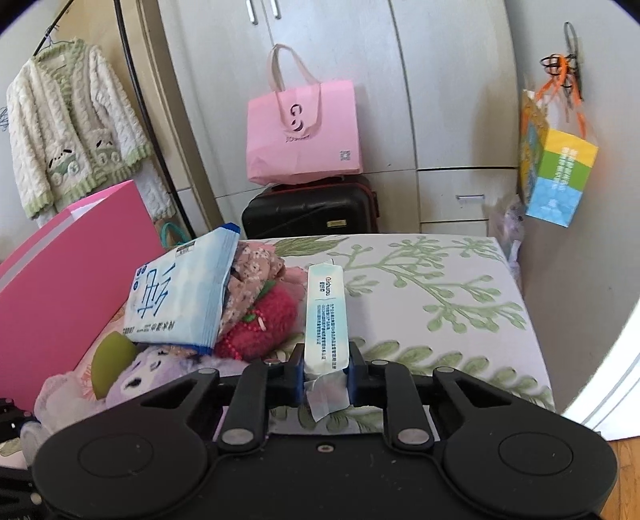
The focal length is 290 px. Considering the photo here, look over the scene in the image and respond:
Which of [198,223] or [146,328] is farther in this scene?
[198,223]

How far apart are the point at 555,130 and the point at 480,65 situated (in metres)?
0.447

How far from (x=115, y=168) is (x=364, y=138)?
889mm

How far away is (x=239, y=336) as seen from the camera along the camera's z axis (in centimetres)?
16.4

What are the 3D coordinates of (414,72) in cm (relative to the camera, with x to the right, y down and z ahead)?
(25.1, -58.3, 64.7)

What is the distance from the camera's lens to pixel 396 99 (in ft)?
2.327

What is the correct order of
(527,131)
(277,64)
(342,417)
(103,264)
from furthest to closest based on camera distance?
(277,64), (527,131), (103,264), (342,417)

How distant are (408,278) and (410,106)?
718mm

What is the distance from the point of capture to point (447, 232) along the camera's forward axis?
3.113 feet

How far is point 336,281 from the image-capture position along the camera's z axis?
16.0cm

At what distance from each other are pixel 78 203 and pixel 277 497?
19.35 inches

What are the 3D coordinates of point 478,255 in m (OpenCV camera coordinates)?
(0.137, -0.025, 0.239)

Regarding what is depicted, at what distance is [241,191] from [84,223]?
79.8 centimetres

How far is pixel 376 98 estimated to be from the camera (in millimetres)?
717

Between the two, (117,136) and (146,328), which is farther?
(117,136)

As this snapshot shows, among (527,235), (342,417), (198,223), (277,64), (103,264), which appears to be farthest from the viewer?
(198,223)

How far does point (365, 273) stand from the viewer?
245 millimetres

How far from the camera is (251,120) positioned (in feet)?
2.413

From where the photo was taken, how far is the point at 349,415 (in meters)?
0.148

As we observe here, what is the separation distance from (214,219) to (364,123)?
0.780 meters

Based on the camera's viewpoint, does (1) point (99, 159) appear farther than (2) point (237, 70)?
Yes

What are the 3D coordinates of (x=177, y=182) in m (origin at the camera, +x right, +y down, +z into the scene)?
(-0.616, -0.427, 1.101)

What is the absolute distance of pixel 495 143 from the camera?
2.371 feet
